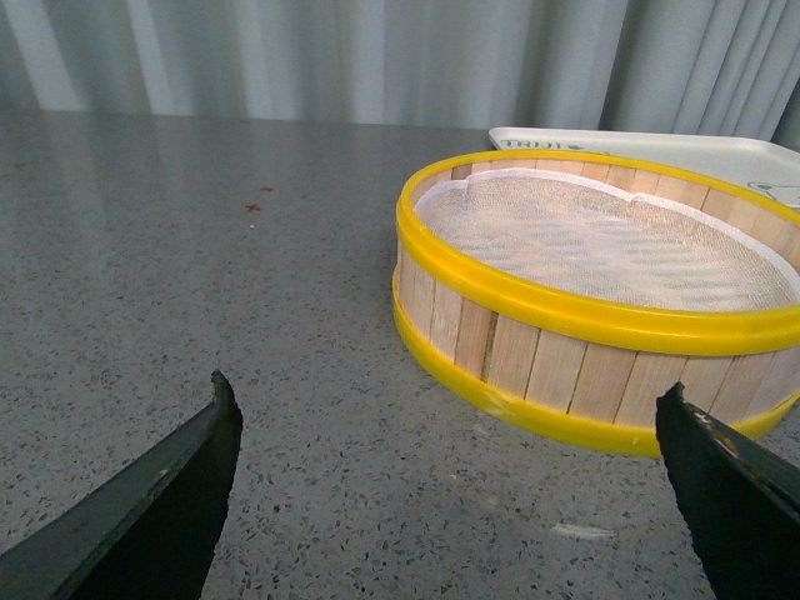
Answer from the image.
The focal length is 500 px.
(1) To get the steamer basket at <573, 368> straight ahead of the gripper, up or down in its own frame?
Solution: Down.
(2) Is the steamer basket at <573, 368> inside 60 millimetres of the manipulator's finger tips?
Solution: No.
